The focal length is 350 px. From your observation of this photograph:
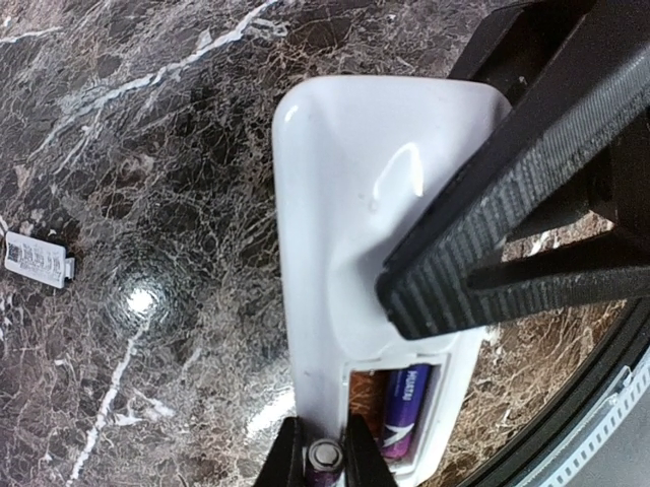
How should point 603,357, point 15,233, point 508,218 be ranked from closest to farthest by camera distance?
point 508,218 < point 15,233 < point 603,357

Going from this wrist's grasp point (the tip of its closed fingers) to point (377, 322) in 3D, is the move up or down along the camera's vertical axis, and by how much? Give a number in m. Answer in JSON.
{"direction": "up", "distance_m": 0.038}

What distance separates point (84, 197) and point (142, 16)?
0.367 ft

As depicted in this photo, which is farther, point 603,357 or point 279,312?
point 603,357

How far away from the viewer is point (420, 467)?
0.323 ft

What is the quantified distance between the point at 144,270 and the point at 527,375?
0.837 ft

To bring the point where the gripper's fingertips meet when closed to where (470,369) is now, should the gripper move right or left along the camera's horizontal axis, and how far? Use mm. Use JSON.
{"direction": "right", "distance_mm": 38}

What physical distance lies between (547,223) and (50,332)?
0.828 feet

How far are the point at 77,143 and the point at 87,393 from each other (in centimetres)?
15.1

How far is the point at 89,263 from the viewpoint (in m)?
0.168

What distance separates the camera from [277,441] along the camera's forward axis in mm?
73

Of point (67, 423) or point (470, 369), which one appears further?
point (67, 423)

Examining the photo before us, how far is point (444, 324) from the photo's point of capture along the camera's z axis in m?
0.060

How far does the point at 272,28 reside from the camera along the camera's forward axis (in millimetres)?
168

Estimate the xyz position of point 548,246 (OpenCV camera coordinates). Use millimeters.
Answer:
(154, 1, 196)

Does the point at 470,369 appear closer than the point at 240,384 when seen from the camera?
Yes

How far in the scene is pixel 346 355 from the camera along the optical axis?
0.072 metres

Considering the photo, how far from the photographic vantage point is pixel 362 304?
0.067 m

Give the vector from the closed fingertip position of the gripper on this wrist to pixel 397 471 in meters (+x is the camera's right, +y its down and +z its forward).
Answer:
(0.025, 0.022, 0.005)

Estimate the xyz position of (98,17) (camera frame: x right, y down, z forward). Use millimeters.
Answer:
(-135, -141, 154)

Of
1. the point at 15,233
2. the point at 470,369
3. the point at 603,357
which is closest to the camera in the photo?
the point at 470,369

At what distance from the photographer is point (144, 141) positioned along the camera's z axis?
0.166 metres

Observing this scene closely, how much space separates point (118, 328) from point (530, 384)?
0.273 meters

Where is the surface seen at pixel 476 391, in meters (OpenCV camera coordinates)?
(0.105, 0.096, 0.199)

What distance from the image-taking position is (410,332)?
61 mm

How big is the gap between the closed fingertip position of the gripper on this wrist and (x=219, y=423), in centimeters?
12.0

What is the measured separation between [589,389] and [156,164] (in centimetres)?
35.7
